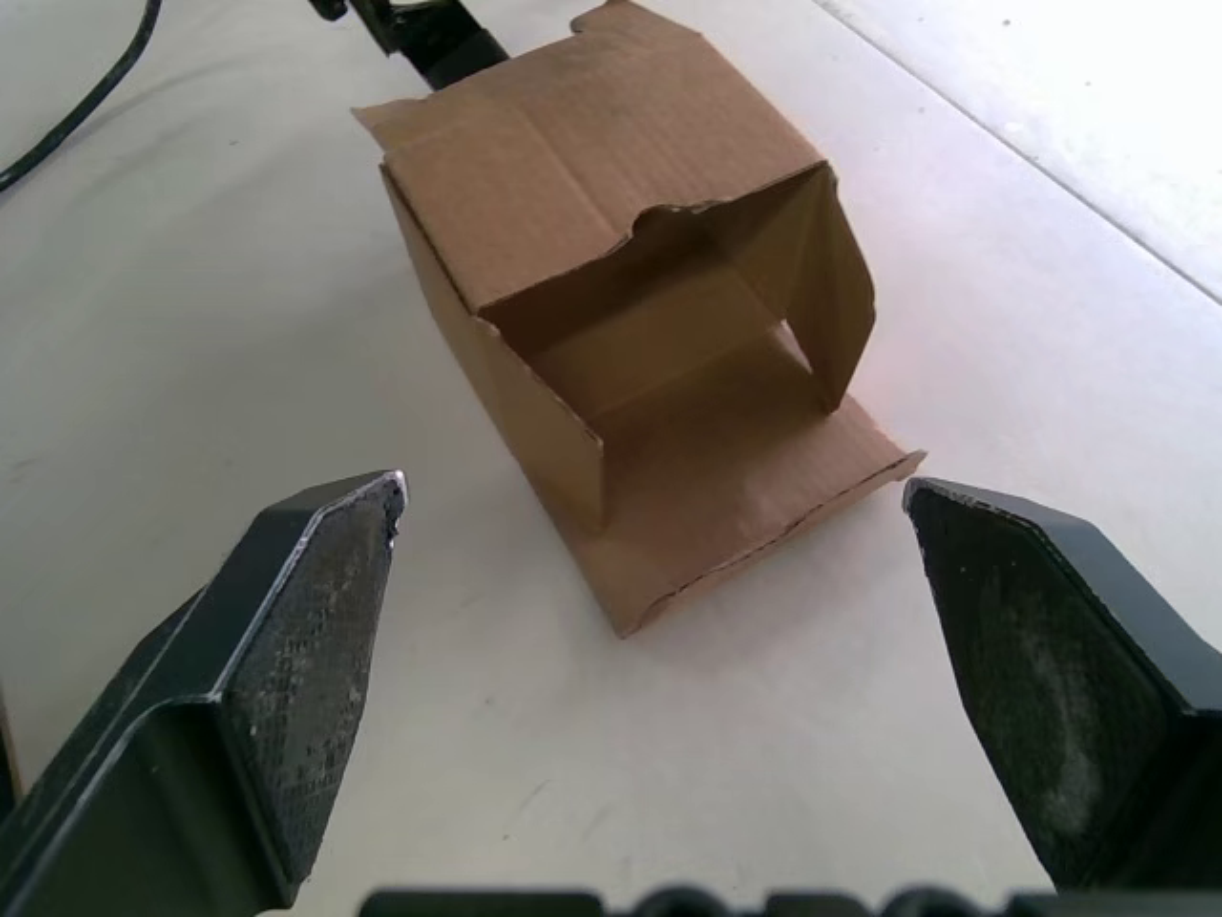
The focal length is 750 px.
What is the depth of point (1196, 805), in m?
0.058
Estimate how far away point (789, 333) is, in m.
0.246
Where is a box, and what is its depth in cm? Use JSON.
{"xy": [669, 281], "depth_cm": 25.9}
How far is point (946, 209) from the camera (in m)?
0.275
